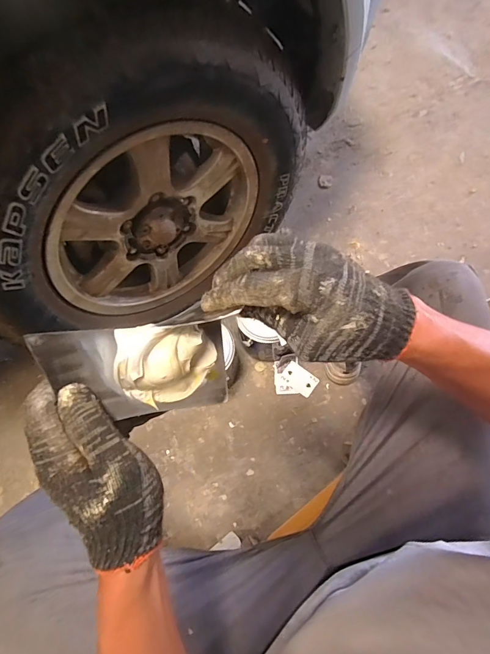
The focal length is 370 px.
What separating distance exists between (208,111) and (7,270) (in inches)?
14.59

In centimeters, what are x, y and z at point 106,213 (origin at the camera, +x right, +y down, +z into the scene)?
(-22.5, -18.4, 60.1)

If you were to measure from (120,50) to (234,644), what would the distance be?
64.1cm

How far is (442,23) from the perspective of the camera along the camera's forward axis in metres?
1.40

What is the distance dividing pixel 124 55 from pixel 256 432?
75.3 centimetres

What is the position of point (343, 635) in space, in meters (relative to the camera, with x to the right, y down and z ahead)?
(0.088, 0.277, 0.334)

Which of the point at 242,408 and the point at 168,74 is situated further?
the point at 242,408

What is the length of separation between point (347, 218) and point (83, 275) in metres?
0.78

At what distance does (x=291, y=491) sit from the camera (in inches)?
32.60

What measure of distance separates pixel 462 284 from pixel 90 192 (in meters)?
0.57

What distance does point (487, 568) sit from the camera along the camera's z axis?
0.29 meters

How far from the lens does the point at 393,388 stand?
1.525 feet

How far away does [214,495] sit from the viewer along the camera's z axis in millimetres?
833

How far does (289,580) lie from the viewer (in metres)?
0.40

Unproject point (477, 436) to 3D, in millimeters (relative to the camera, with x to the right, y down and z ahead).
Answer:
(269, 127, 429)

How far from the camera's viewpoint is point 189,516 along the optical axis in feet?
2.67

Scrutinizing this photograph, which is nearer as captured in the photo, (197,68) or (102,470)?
(102,470)

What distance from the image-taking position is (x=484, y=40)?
1381 millimetres

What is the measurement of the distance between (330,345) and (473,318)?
282 millimetres

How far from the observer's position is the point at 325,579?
0.41 meters

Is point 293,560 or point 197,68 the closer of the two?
point 293,560

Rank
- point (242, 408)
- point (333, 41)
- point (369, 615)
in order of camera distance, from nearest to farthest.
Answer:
point (369, 615), point (333, 41), point (242, 408)

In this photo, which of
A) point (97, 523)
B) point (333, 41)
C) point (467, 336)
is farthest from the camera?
point (333, 41)
